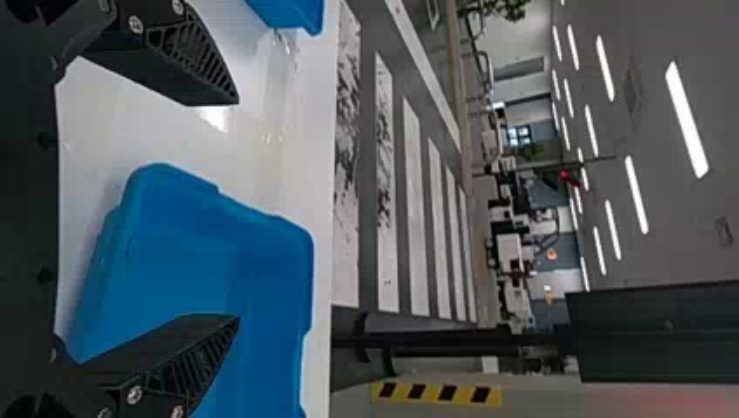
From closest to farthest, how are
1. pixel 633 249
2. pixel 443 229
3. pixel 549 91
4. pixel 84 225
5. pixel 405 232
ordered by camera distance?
pixel 84 225 < pixel 405 232 < pixel 443 229 < pixel 633 249 < pixel 549 91

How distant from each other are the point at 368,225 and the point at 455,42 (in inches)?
229.54

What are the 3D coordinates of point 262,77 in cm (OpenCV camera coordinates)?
(-16.5, -19.0, 55.1)

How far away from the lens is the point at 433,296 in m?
3.986

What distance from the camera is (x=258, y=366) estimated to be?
0.429 m

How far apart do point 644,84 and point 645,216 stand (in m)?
1.896

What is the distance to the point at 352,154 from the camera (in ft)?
8.674

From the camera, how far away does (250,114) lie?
1.694 ft

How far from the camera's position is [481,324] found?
6500mm

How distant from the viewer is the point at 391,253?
3.055m

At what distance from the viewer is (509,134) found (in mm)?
8938

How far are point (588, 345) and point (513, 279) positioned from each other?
820.0cm

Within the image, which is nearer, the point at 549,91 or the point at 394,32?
the point at 394,32

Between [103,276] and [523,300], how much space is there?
9.664m

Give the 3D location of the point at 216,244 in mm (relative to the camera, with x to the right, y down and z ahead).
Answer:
(-179, 43, 428)

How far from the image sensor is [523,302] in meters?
8.907

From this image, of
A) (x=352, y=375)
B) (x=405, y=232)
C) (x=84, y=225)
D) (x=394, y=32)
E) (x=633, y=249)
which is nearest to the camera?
(x=84, y=225)

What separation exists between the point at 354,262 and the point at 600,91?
626.1cm

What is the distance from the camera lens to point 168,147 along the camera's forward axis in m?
0.388

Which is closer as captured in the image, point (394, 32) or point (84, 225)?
point (84, 225)

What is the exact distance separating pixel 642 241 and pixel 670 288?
17.346 ft

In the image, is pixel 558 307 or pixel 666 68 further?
pixel 558 307

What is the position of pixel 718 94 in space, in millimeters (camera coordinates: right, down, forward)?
(3036, -995, 3325)
